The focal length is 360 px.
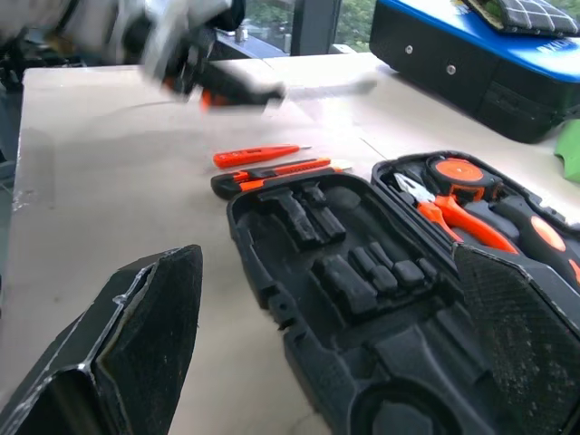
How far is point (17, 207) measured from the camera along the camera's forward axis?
307 mm

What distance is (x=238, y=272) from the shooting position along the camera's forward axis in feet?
0.89

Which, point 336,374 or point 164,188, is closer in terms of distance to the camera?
point 336,374

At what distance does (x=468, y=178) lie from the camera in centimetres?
34.0

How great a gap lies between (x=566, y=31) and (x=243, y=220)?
0.51 metres

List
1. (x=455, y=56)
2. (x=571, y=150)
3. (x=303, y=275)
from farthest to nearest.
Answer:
1. (x=455, y=56)
2. (x=571, y=150)
3. (x=303, y=275)

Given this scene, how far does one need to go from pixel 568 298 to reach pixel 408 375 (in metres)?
0.16

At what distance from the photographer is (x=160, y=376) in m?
0.07

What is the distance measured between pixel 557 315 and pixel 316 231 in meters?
0.24

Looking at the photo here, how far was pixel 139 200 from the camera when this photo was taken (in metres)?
0.33

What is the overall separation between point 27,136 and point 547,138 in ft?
2.15

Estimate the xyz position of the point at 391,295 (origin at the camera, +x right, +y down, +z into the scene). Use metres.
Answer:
(0.074, 0.054, 0.248)

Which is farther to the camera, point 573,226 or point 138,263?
point 573,226

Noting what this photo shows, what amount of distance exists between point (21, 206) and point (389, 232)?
1.041 ft

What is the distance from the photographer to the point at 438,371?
204mm

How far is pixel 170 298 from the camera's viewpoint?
0.08 metres

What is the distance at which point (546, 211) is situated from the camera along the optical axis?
0.32 metres

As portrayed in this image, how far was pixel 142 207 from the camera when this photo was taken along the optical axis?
31.9 cm

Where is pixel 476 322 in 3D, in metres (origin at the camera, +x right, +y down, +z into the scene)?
(0.048, 0.026, 0.090)

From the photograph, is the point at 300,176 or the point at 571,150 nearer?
the point at 300,176

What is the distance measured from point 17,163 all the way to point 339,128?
14.22 inches

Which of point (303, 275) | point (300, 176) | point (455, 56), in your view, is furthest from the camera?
point (455, 56)

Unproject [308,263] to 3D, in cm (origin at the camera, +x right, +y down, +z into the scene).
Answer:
(1.8, 3.4, 27.3)
